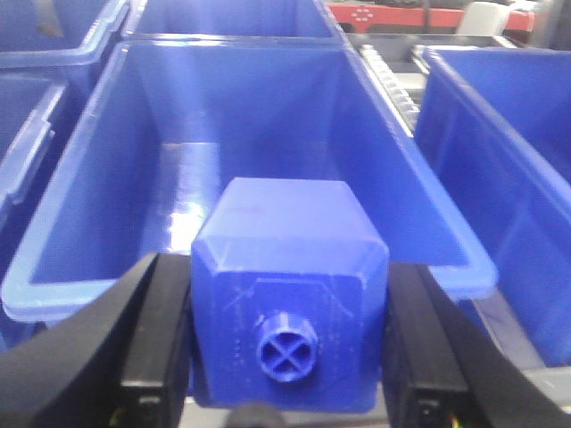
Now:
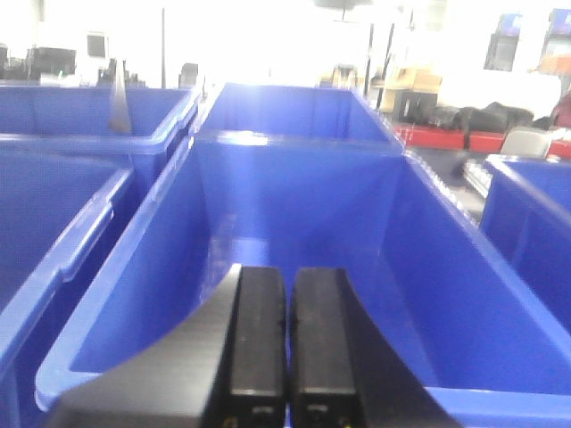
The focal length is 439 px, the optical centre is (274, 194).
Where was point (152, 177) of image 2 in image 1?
[88, 89]
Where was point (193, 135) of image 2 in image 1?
[127, 38]
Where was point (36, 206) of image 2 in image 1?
out of view
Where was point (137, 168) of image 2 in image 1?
[72, 81]
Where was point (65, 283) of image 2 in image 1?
[16, 205]
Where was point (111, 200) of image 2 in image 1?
[47, 119]
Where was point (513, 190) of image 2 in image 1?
[445, 81]
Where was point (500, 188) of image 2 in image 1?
[435, 78]
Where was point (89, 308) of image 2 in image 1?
[40, 229]
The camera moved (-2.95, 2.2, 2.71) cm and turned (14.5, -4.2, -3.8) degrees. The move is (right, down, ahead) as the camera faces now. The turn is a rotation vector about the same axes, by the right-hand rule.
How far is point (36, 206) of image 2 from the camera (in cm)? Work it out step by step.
In image 1: out of view, so can't triangulate
Depth by eye ≈ 56.3 cm
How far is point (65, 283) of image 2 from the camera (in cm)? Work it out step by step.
In image 1: (16, 205)
Lens distortion: small
Without the rotation = (16, 205) rotated by (-14.5, 4.2, 3.8) degrees = (46, 300)
Shift in x = 46 - 65 = -19 px
Pixels from centre = 46 - 274 = -228 px
Depth = (focal length × move right - pixels from centre × move ahead) / shift = (439 × (-2.95) - (-228) × 2.71) / (-19) = (-1295.05 - (-617.88)) / (-19) = -677.17 / (-19) = 35.6 cm
